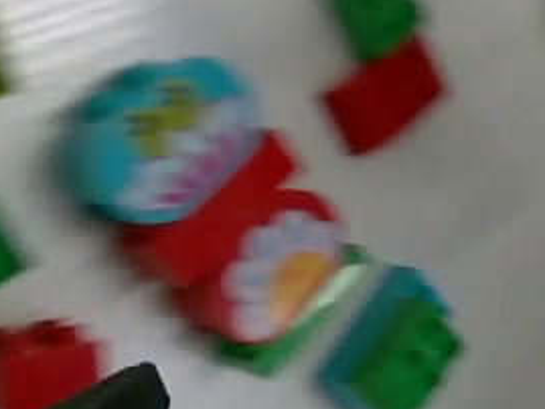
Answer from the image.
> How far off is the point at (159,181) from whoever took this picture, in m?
0.266 m
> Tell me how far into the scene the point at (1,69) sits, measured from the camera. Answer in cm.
24.3 cm
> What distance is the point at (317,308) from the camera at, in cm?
30.0 cm
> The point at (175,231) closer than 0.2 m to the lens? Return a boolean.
false
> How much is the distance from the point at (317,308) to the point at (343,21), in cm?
12.1 cm
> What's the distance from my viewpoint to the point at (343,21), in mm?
337 mm
